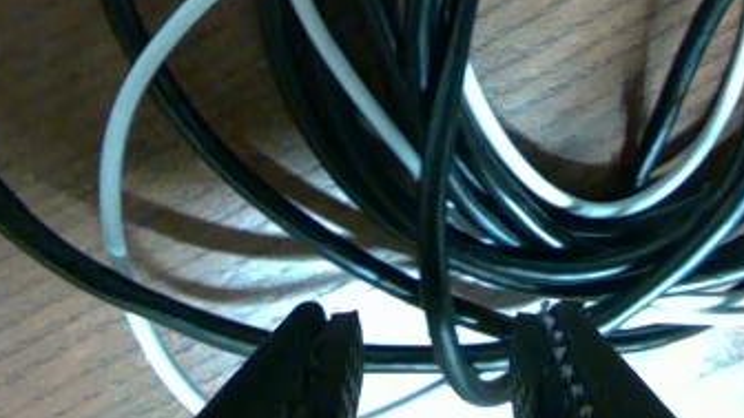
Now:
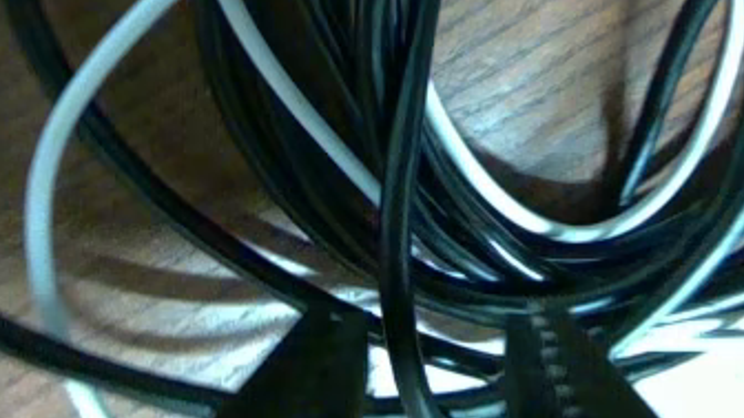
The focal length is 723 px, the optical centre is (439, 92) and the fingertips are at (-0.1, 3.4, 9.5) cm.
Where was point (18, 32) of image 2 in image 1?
out of view
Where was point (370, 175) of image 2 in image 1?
[412, 149]
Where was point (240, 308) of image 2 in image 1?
[281, 263]
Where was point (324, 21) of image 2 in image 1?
[378, 3]
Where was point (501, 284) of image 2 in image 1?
[525, 249]
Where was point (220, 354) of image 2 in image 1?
[261, 306]
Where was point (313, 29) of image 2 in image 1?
[368, 12]
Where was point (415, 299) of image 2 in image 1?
[449, 263]
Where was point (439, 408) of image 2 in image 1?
[466, 358]
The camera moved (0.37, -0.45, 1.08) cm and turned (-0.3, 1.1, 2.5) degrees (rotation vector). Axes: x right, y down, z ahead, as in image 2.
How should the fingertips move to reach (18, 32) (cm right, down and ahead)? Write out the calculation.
Same point in image 1: out of view, so can't triangulate
Estimated depth ≈ 10.1 cm
Right of the camera = (x - centre x) × depth / focal length = (18 - 439) × 10.1 / 723 = -5.9 cm
Down from the camera = (y - centre y) × depth / focal length = (32 - 92) × 10.1 / 723 = -0.8 cm
From the fingertips = (right, down, depth) - fingertips = (-5.9, -0.8, 10.1) - (-0.1, 3.4, 9.5) = (-5.8, -4.2, 0.6) cm
Between the fingers? no
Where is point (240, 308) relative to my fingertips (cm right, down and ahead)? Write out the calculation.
Same point in image 1: (281, 263)
Lens distortion: small
With the camera's turn undone = (281, 263) rotated by (0.3, -1.1, -2.5) degrees = (274, 267)
Disparity in y = 267 - 308 = -41 px
Pixels from centre = 267 - 92 = 175 px
Depth = (focal length × move down - pixels from centre × move ahead) / disparity = (723 × (-0.45) - 175 × 1.08) / (-41) = (-325.35 - 189) / (-41) = -514.35 / (-41) = 12.5 cm
Right of the camera = (x - centre x) × depth / focal length = (240 - 439) × 12.5 / 723 = -3.4 cm
Down from the camera = (y - centre y) × depth / focal length = (308 - 92) × 12.5 / 723 = 3.7 cm
From the fingertips = (right, down, depth) - fingertips = (-3.4, 3.7, 12.5) - (-0.1, 3.4, 9.5) = (-3.3, 0.3, 3.0) cm
Between the fingers? no
